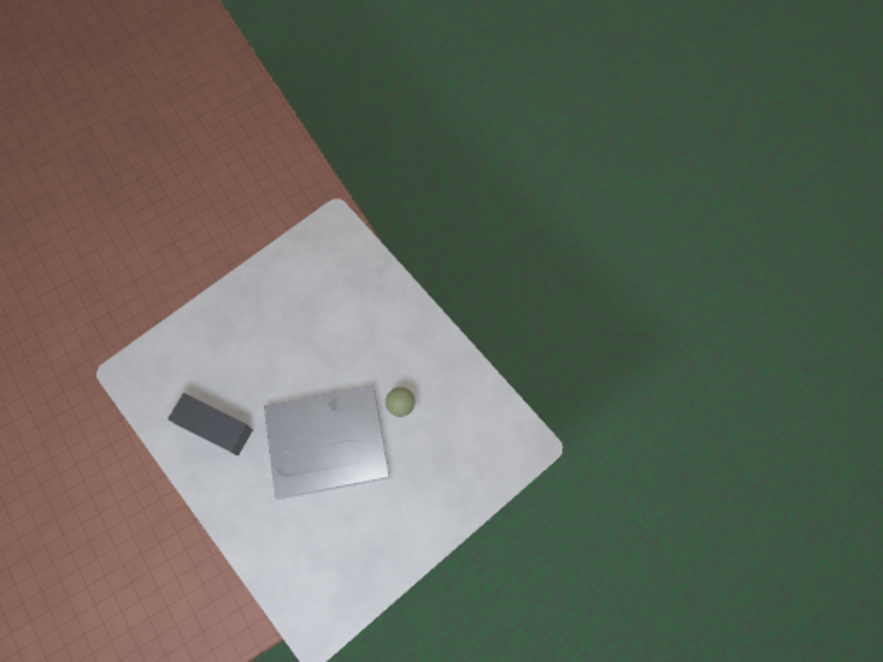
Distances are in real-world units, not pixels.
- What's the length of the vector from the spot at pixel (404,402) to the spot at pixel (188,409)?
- 280 mm
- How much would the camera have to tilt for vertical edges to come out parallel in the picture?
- 70°
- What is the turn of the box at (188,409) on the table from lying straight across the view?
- 26°
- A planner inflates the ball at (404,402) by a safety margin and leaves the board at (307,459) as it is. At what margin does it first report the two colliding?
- 12 mm
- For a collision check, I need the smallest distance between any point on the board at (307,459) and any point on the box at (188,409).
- 20 mm
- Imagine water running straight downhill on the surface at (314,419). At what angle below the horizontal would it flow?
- 0°
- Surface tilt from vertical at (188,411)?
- 90°
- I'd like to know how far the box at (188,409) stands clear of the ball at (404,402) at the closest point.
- 180 mm
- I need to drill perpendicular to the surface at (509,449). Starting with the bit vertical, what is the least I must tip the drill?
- 0°
